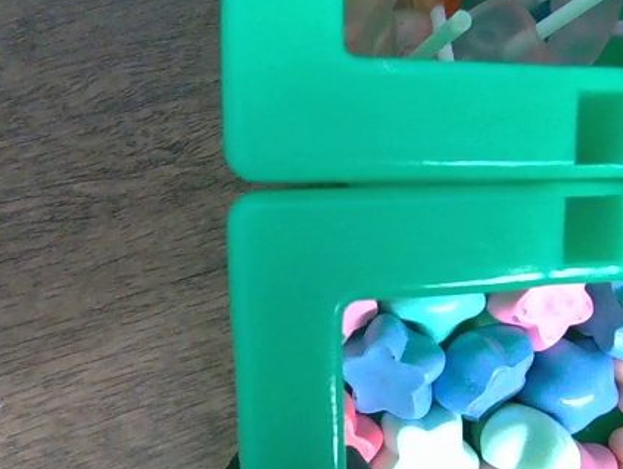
I'd like the distance from the camera to the spot at (479, 424). Answer in centimetres.
The spot at (479, 424) sits 12.9 centimeters from the camera.

the camera and the spot at (201, 167) less than 5 centimeters apart? (Y/N)
N.

what is distance between the spot at (613, 328) and the spot at (214, 282)
Answer in centimetres.
Measured in 3D, the distance from the spot at (613, 328) to the spot at (214, 282) is 8.8 centimeters.

how far is the spot at (201, 167) from the spot at (591, 432) in real life
Answer in centimetres.
distance from the spot at (591, 432) to the spot at (201, 167) is roughly 11.2 centimeters

How distant is the spot at (167, 447) from the spot at (167, 373) (centimetres)?
distance from the spot at (167, 373) to the spot at (167, 447) is roughly 1.8 centimeters

